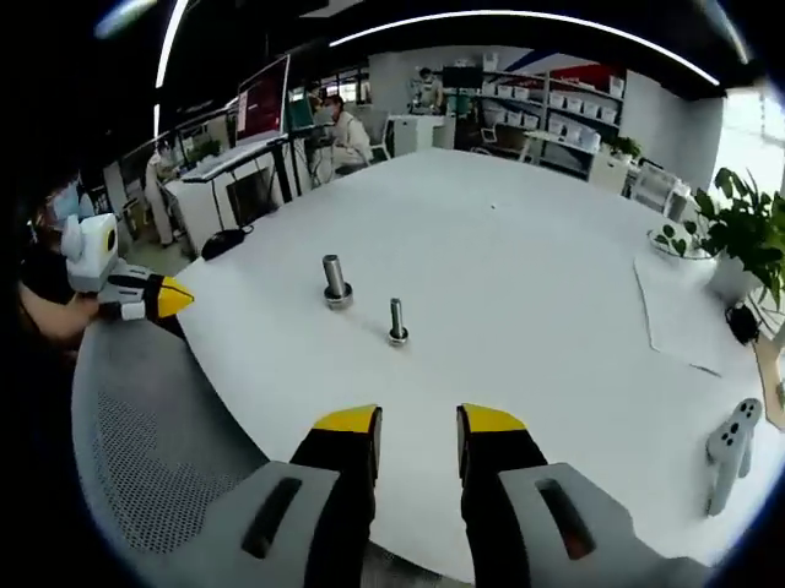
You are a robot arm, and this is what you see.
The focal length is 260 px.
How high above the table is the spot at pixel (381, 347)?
Its height is 0mm.
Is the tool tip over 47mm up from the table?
yes
